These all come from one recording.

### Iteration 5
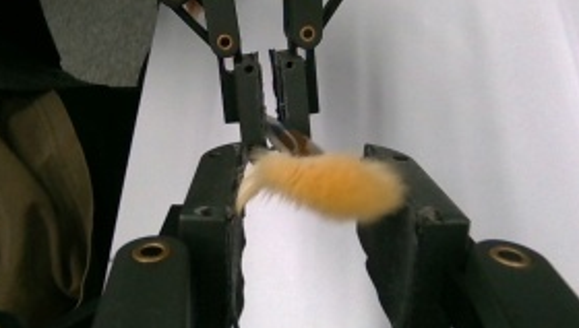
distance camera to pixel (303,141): 15 cm
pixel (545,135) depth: 26 cm

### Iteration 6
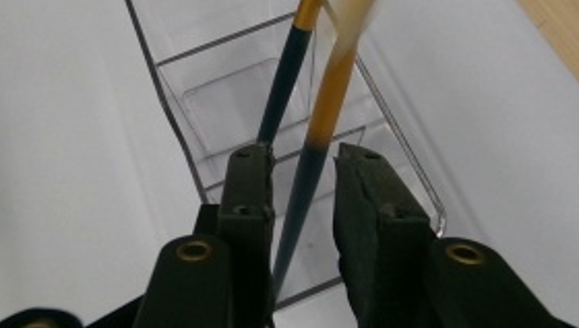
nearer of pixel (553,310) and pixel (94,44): Pixel (553,310)

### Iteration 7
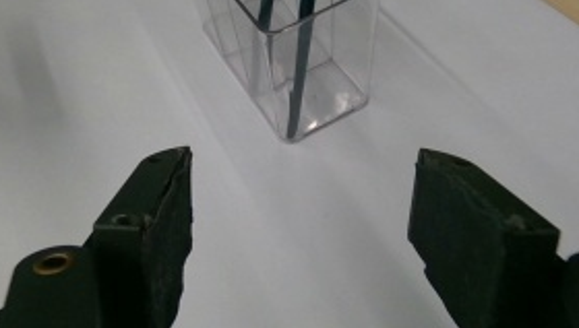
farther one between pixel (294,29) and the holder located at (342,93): The holder located at (342,93)
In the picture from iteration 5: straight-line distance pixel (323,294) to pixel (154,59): 19 cm
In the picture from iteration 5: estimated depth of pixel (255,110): 15 cm
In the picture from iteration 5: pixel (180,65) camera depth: 29 cm
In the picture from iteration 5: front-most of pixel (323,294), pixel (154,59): Pixel (323,294)
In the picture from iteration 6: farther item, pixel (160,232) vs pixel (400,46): Pixel (400,46)
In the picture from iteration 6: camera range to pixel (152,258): 22 cm
